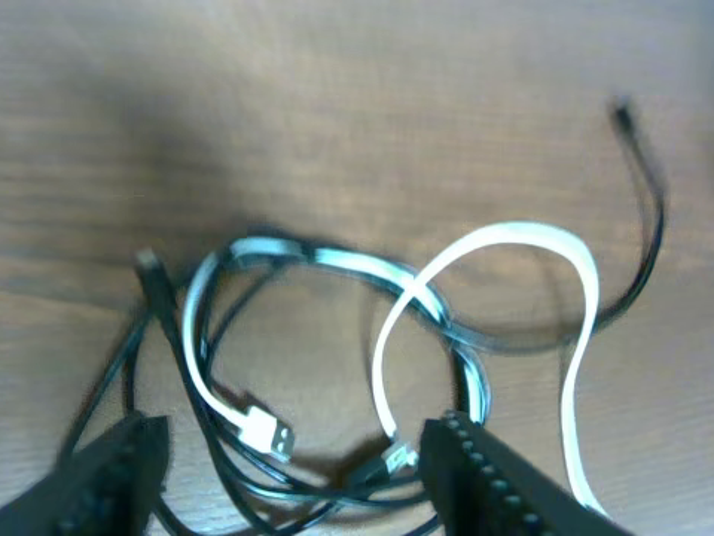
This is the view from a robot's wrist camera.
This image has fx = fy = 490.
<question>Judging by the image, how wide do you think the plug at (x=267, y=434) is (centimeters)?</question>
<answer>1.5 cm</answer>
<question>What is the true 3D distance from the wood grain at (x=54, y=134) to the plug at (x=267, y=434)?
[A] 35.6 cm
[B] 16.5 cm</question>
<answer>B</answer>
